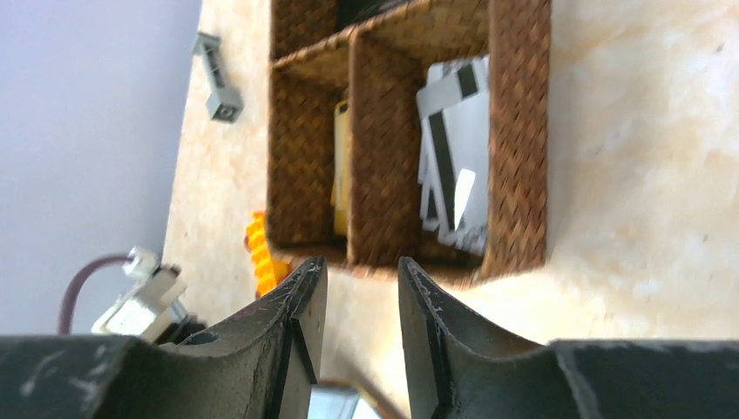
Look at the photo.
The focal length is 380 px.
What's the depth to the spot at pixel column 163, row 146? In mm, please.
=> 655
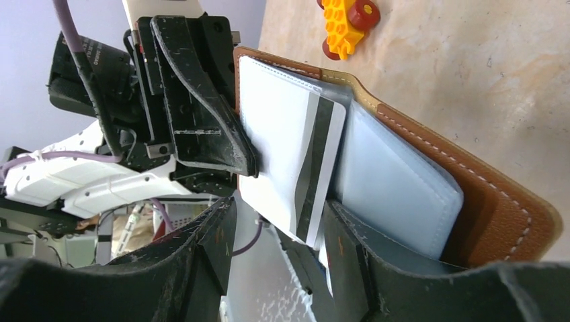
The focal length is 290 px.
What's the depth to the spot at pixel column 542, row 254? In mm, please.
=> 74
